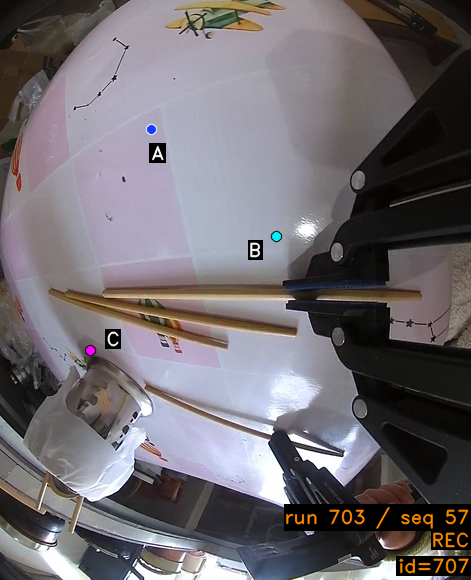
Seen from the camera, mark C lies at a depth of 25.8 cm.
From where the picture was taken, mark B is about 12.3 cm away.
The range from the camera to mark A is 11.1 cm.
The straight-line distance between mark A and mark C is 27.0 cm.
